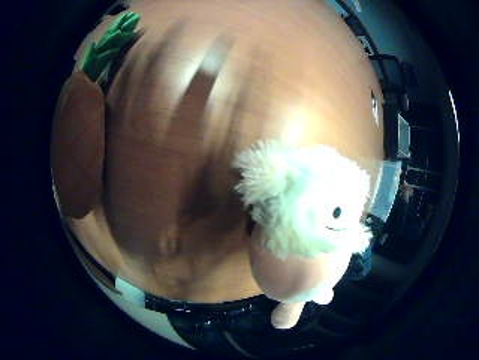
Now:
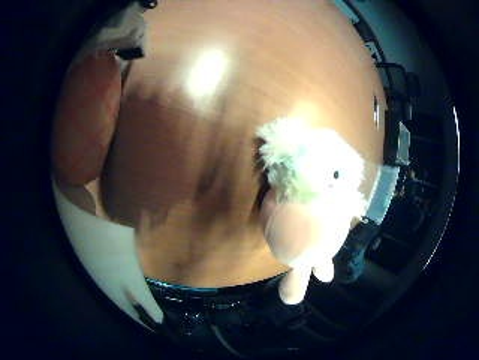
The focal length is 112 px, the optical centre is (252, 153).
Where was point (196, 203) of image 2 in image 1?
[187, 232]
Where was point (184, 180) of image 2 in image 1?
[171, 213]
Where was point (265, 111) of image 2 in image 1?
[248, 131]
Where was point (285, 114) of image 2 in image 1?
[271, 130]
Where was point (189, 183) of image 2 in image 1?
[176, 215]
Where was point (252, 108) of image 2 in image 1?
[232, 130]
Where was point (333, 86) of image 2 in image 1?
[328, 87]
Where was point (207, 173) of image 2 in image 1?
[192, 204]
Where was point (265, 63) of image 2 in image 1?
[245, 72]
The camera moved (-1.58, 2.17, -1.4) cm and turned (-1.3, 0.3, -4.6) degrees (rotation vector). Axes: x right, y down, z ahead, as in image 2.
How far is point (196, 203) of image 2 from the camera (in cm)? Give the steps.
In image 1: (187, 232)
Lens distortion: too large to triangulate
Depth ≈ 10.6 cm
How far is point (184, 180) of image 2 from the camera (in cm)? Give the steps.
In image 1: (171, 213)
Lens distortion: too large to triangulate
Depth ≈ 9.8 cm
